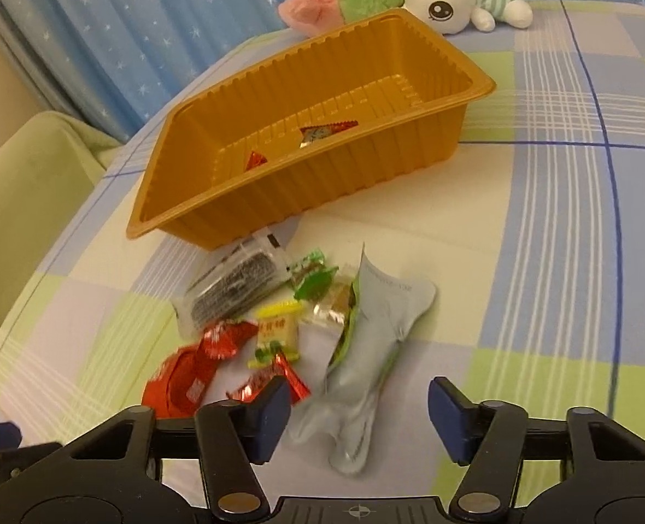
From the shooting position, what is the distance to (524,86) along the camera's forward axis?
319mm

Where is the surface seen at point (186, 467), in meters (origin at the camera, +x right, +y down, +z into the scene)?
(-0.081, 0.116, 0.205)

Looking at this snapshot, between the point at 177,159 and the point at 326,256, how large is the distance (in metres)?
0.193

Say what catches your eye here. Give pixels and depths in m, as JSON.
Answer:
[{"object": "yellow candy", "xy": [278, 333], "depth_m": 0.233}, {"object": "long grey-green pouch", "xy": [375, 357], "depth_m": 0.193}, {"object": "orange tray", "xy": [304, 194], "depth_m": 0.293}]

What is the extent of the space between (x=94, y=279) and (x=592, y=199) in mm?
448

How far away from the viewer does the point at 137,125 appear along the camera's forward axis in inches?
49.26

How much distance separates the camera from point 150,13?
832mm

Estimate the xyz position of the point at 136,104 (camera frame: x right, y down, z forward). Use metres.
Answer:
(-0.615, -0.519, 1.171)

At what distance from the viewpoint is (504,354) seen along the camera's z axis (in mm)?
184

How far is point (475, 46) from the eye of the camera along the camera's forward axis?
15.91 inches

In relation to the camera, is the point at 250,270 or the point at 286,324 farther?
the point at 250,270

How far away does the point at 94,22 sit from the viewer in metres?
0.932

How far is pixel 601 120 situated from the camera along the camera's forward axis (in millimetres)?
257

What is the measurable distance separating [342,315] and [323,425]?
0.218 ft

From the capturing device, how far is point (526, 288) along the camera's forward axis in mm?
201

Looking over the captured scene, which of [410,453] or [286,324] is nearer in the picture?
[410,453]

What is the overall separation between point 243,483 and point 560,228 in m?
0.227

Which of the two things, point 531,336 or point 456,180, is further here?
point 456,180
